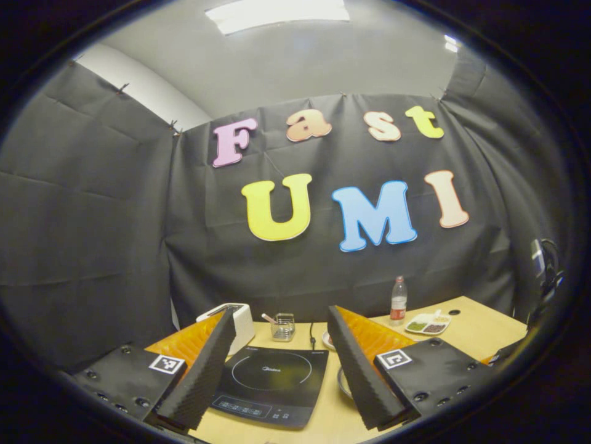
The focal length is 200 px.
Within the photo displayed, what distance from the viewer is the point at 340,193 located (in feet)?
2.977

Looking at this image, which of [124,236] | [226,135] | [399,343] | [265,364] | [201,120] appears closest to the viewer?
[399,343]

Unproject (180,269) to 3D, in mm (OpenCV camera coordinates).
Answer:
(-636, 301, 931)

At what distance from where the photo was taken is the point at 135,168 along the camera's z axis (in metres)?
0.860

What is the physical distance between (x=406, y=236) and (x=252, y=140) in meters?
1.049

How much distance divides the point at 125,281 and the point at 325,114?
155.0cm

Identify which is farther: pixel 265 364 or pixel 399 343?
pixel 265 364

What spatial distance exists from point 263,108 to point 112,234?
1.323 metres

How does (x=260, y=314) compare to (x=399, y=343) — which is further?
(x=260, y=314)

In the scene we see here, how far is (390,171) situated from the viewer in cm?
89.1

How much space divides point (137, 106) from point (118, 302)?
5.159 feet

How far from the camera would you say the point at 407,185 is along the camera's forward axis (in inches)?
33.77

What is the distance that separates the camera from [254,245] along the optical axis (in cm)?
92.1

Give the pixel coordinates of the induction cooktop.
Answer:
(269, 383)

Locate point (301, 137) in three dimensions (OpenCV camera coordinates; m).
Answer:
(0.049, -0.554, 1.043)

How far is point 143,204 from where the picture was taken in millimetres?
868

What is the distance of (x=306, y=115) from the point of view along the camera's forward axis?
1.095 meters

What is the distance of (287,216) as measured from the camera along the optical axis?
36.60 inches
